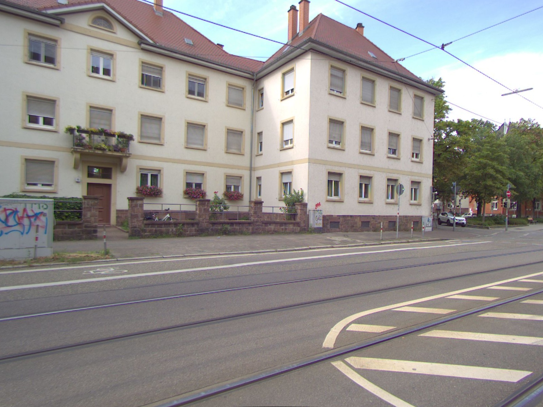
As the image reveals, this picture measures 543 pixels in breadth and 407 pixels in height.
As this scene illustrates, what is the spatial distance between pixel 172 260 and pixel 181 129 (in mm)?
13544

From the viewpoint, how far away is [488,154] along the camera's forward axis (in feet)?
129

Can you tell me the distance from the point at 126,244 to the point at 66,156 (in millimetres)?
9119

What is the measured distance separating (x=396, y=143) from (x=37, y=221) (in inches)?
829

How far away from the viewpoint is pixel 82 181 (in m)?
18.0

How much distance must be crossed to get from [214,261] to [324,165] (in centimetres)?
1203

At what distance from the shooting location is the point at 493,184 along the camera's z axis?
38747mm

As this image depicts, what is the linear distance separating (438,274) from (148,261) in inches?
285

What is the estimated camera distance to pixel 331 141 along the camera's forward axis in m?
19.9

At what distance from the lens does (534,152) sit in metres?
52.7

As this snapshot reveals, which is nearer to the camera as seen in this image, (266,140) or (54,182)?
(54,182)

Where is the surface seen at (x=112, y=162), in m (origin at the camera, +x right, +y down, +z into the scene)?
(-8.79, -2.16, 18.75)

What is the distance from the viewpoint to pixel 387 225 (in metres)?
22.6

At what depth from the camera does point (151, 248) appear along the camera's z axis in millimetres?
10913

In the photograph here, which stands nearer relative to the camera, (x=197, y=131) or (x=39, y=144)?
(x=39, y=144)

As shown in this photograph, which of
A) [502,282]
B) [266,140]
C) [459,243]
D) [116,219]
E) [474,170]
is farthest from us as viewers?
[474,170]

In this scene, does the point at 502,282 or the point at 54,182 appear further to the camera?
the point at 54,182

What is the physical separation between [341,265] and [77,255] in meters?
7.07

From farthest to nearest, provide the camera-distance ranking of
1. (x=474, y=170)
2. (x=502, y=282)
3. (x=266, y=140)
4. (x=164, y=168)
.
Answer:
1. (x=474, y=170)
2. (x=266, y=140)
3. (x=164, y=168)
4. (x=502, y=282)

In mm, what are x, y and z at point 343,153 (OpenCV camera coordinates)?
(4395, -2905, 20236)

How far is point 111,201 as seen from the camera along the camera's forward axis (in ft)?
61.5

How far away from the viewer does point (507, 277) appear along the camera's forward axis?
749 cm

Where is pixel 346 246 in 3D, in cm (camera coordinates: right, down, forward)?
(306, 167, 1358)
